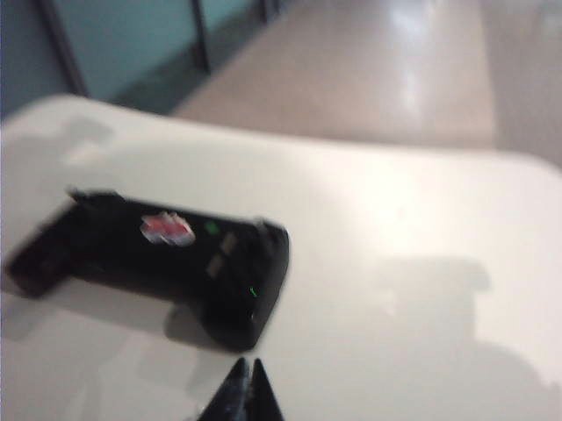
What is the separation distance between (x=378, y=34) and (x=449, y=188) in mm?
2695

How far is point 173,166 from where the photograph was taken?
473 mm

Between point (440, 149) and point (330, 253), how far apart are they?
1.494 m

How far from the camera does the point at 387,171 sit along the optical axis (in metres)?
0.440

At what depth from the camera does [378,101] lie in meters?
2.052

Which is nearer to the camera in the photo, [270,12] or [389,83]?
[389,83]

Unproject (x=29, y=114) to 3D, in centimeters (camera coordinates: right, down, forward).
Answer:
(-37.7, -14.0, 58.9)

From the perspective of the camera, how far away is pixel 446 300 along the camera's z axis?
0.311 metres

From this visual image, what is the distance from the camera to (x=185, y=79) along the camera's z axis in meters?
2.156

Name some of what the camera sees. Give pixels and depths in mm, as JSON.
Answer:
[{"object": "remote control", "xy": [168, 254], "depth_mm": 327}]

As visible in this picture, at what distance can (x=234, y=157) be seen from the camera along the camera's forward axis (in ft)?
1.576

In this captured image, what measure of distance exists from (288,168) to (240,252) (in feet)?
0.513

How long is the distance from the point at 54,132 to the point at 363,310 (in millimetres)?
481

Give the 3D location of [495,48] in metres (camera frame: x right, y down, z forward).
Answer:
(1.293, -0.992, 2.475)

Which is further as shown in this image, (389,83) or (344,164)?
(389,83)

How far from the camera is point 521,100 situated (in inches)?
77.41

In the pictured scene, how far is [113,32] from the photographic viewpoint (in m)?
1.605

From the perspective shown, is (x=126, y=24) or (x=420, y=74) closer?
(x=126, y=24)
